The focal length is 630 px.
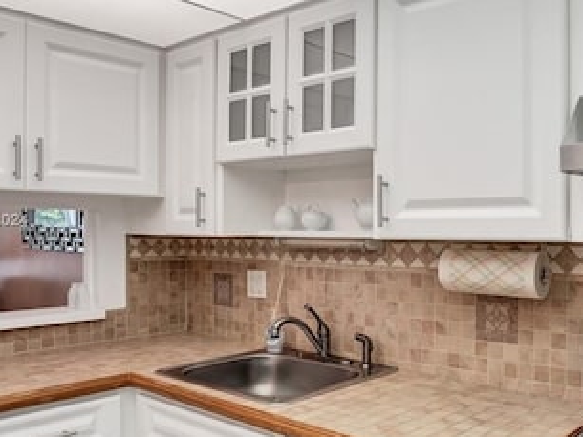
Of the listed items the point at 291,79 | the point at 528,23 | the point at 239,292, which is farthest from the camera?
the point at 239,292

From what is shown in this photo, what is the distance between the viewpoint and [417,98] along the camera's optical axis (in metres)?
1.70

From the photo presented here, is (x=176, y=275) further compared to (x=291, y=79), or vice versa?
(x=176, y=275)

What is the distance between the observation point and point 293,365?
2409mm

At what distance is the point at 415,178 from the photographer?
5.59ft

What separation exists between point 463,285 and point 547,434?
19.1 inches

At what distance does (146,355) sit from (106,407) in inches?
13.8

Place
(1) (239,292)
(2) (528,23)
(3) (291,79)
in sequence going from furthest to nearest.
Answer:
(1) (239,292), (3) (291,79), (2) (528,23)

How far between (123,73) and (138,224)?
0.64 metres

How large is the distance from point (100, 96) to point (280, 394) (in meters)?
1.29

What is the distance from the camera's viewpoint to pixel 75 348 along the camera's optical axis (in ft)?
8.94

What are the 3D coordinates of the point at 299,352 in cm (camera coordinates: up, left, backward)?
(-51, -4, -246)

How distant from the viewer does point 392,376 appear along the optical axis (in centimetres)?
204

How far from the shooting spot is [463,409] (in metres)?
1.65

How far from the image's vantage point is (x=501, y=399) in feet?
5.63

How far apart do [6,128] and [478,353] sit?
5.59 ft

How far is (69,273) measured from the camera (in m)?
2.89

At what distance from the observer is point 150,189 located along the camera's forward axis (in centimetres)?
261

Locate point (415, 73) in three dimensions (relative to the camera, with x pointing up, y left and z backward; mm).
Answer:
(399, -344, -1706)

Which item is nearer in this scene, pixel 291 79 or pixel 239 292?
pixel 291 79

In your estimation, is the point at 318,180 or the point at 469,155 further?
the point at 318,180

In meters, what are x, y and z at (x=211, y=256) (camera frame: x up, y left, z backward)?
(-0.17, 0.34, -2.95)

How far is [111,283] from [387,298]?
1.28m
